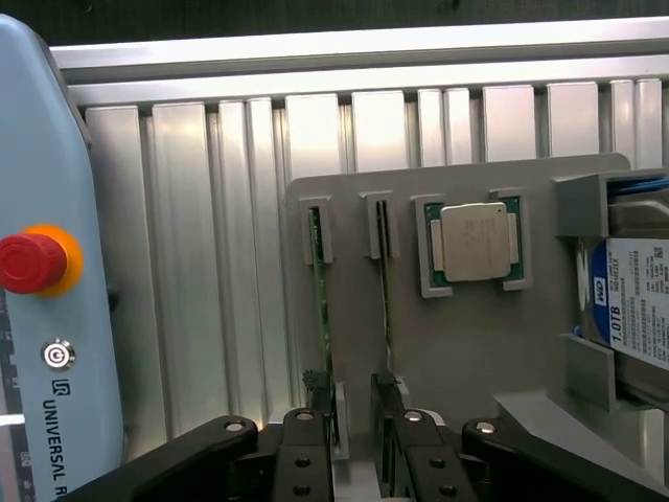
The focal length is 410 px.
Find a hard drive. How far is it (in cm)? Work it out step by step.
Pixel: (637, 303)
Opposite edges: (623, 190), (623, 389)
Size in pixels = 389 - 190 = 199 px
Actual size ≈ 10.3 cm
Distance from the camera = focal length * actual size / size in pixels = 410 * 10.3 / 199 = 21.2 cm
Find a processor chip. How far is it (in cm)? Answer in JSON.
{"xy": [475, 243], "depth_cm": 23.1}
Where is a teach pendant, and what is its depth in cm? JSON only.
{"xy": [42, 366], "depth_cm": 21.5}
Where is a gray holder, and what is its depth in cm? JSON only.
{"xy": [470, 345], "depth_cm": 24.9}
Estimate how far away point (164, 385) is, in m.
0.254
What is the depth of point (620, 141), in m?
0.252
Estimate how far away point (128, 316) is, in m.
0.250
